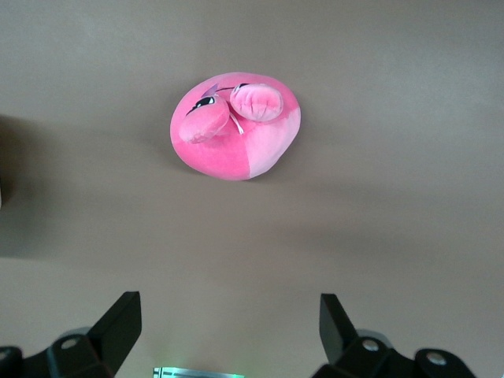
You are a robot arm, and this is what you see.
Question: How far ahead, along the approach direction, is the toy located at x=237, y=121 from the gripper fingers?
1) 19cm
2) 7cm
3) 12cm
Answer: 1)

Question: wrist cam says up or down from the gripper's centerline for the toy located at x=237, y=121?
1) down
2) up
Answer: 2)

